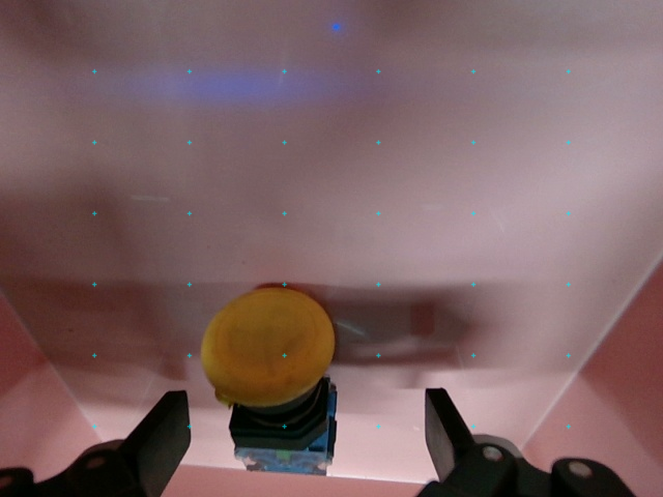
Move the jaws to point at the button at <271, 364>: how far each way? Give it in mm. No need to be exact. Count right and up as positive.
-8, 32
